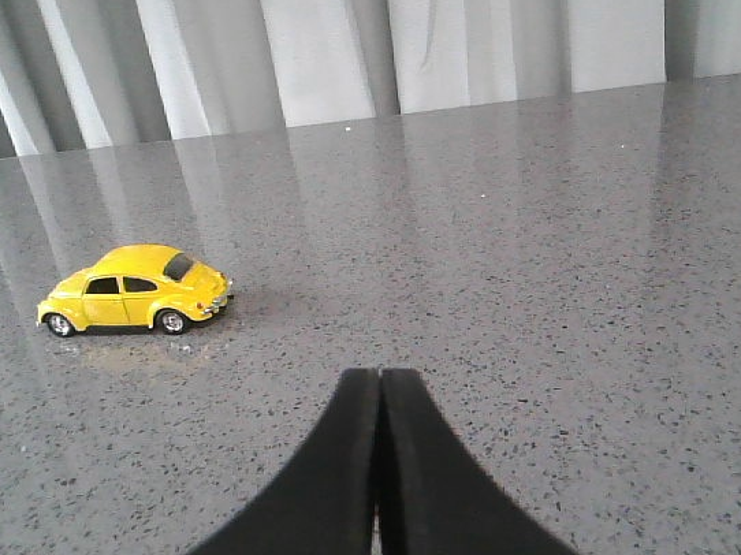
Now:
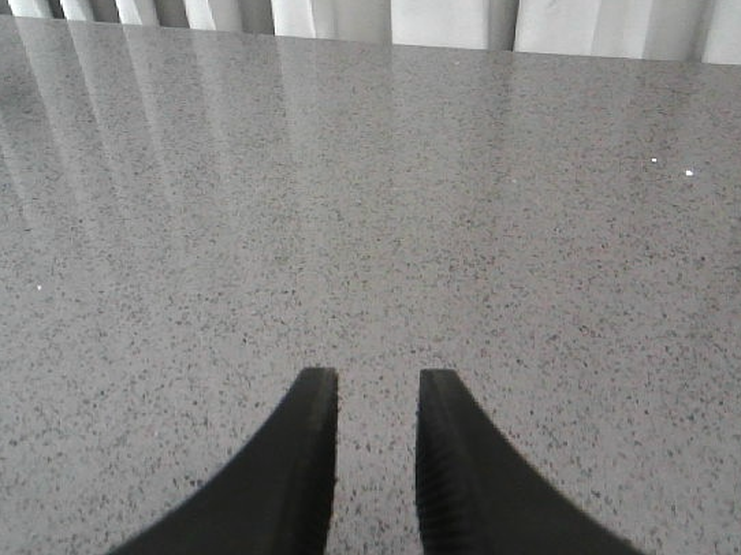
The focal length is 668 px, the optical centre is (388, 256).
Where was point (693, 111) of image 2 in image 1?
[571, 123]
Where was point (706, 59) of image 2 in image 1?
[575, 89]
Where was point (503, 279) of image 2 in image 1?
[407, 261]
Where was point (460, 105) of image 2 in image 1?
[353, 154]
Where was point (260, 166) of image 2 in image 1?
[152, 224]
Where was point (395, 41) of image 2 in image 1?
[289, 125]
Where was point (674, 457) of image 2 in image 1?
[603, 360]
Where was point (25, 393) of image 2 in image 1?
out of view
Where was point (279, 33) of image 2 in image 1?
[176, 137]
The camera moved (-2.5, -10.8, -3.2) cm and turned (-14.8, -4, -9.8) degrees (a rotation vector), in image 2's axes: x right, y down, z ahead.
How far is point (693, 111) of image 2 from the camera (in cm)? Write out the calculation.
In image 1: (571, 123)
Lens distortion: small
Without the rotation = (571, 123) rotated by (14.8, 4, 9.8) degrees = (679, -33)
Shift in y = -33 − 111 = -144 px
Pixels from centre = -33 − 256 = -289 px
Depth = (focal length × move down − pixels from centre × move ahead) ÷ shift = (668 × (-10.8) − (-289) × (-3.2)) ÷ (-144) = (-7214.4 − 924.8) ÷ (-144) = -8139.2 ÷ (-144) = 56.5 cm
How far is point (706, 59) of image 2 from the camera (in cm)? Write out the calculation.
In image 1: (575, 89)
Lens distortion: small
Without the rotation = (575, 89) rotated by (14.8, 4, 9.8) degrees = (694, -73)
Shift in y = -73 − 59 = -132 px
Pixels from centre = -73 − 256 = -329 px
Depth = (focal length × move down − pixels from centre × move ahead) ÷ shift = (668 × (-10.8) − (-329) × (-3.2)) ÷ (-132) = (-7214.4 − 1052.8) ÷ (-132) = -8267.2 ÷ (-132) = 62.6 cm
